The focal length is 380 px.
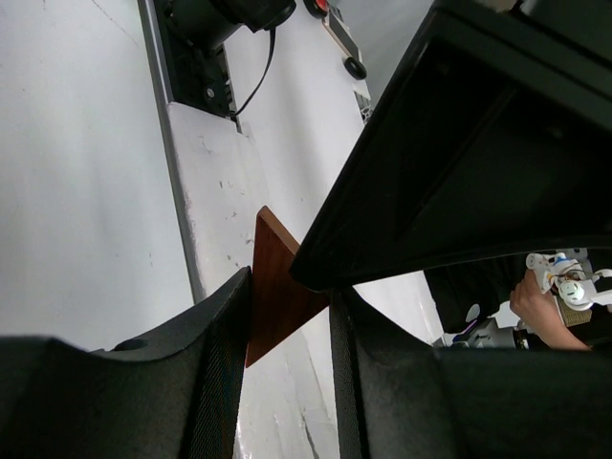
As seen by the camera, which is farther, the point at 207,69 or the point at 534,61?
the point at 207,69

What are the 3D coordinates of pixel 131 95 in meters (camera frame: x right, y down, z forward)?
(-0.159, -0.126, 0.340)

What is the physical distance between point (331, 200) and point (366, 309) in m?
0.03

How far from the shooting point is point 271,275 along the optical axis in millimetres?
135

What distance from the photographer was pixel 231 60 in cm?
50.0

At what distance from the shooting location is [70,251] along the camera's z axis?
258 mm

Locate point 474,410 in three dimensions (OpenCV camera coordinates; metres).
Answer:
(0.014, 0.015, 0.031)

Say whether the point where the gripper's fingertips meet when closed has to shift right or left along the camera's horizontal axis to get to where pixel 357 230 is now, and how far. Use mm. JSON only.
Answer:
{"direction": "right", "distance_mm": 21}

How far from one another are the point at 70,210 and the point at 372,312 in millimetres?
253

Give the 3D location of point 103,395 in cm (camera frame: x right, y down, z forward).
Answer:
(-2.6, 2.1, 4.7)

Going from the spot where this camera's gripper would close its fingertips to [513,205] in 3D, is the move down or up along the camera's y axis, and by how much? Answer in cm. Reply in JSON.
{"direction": "up", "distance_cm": 2.5}

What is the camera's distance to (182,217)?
0.34m

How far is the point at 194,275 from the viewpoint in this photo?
0.34m

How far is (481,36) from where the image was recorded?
7.4 cm

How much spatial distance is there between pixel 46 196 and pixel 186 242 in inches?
4.57

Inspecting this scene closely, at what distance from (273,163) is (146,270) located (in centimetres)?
24.9

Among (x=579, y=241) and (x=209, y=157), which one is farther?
(x=209, y=157)

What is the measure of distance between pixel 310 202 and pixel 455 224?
0.44 meters

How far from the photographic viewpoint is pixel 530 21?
7.9cm

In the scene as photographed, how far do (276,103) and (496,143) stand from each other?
1.629ft

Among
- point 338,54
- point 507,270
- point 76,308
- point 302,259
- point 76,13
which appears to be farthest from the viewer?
point 507,270

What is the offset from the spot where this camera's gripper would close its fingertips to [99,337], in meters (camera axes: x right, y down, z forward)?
(-0.135, 0.055, 0.107)

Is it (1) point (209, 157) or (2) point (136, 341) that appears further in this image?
(1) point (209, 157)

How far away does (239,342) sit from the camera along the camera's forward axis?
120 mm

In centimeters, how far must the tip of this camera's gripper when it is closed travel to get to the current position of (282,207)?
33.8

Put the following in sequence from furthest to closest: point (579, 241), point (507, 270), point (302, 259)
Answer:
point (507, 270), point (302, 259), point (579, 241)

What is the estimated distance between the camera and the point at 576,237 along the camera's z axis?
9.0 cm
